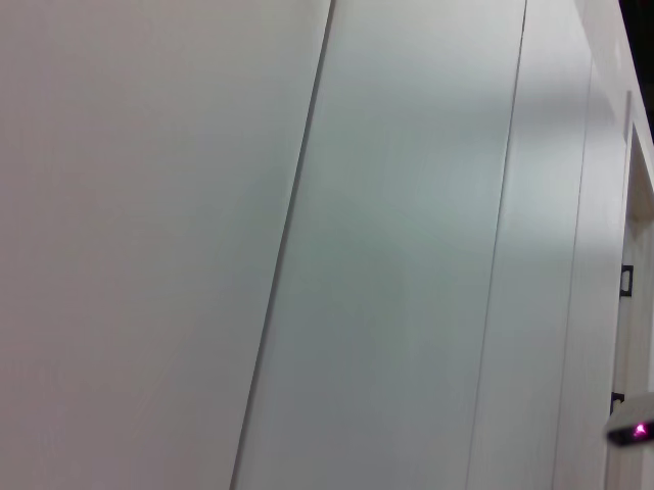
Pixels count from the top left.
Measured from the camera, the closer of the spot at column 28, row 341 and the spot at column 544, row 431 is the spot at column 28, row 341.
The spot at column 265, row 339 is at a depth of 403mm.
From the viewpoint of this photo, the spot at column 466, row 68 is 636mm away.
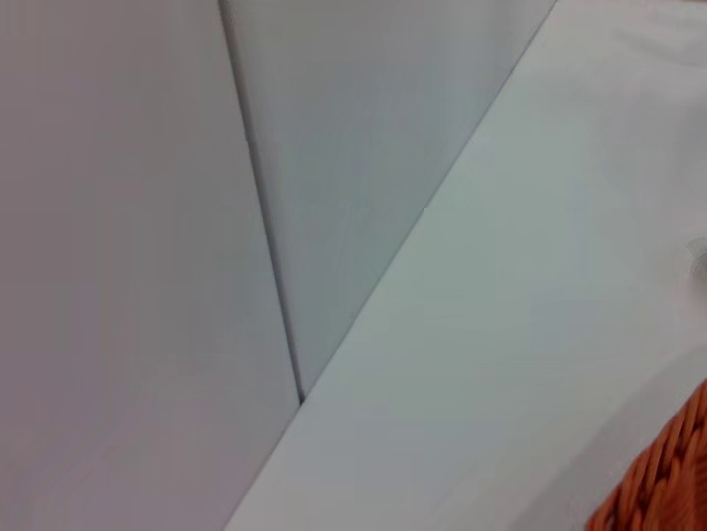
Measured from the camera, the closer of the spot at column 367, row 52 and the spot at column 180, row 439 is the spot at column 180, row 439.
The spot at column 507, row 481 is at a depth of 333mm.
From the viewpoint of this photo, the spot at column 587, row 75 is 589mm away.
